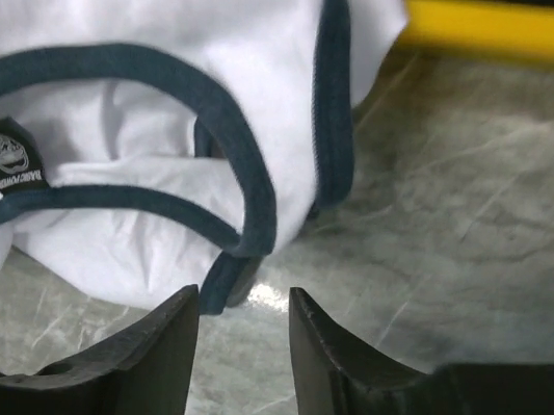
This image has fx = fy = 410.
To center on the small dark label at pixel (2, 145), the arm must translate left.
The forward offset of the small dark label at pixel (2, 145) from the gripper's fingertips along the gripper's pointing direction is 9.5cm.
